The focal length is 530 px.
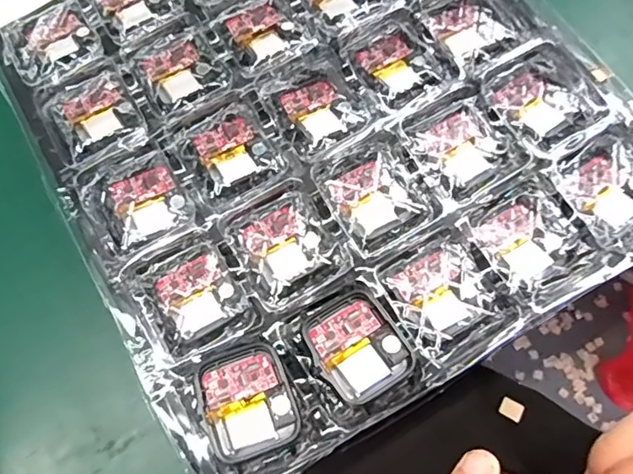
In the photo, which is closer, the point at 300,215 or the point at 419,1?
the point at 300,215

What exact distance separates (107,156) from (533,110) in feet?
0.71

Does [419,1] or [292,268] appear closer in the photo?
[292,268]

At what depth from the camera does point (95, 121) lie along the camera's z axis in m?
0.27

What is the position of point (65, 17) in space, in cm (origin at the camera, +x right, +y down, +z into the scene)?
(-14.2, -12.3, 28.9)

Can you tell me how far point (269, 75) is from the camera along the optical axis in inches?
10.73

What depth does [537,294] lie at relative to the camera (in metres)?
0.24

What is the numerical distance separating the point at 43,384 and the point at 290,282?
0.14 metres

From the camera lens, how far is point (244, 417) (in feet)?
0.70

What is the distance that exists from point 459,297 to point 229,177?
0.12 m

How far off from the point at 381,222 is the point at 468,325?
2.47 inches

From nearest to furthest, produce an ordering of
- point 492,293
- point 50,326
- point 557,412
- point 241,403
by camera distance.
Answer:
point 241,403 → point 492,293 → point 50,326 → point 557,412

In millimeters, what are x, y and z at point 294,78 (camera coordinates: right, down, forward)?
(-12, -81, 271)

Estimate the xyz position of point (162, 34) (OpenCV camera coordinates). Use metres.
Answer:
(-0.085, -0.110, 0.284)

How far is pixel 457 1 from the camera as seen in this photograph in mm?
290

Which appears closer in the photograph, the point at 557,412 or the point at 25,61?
the point at 25,61

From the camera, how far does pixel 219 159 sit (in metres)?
0.27

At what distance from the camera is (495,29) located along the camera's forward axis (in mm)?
288

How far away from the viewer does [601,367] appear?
0.98m

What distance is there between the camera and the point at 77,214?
240 millimetres

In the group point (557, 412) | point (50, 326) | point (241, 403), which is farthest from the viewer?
point (557, 412)

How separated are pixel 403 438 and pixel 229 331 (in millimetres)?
176
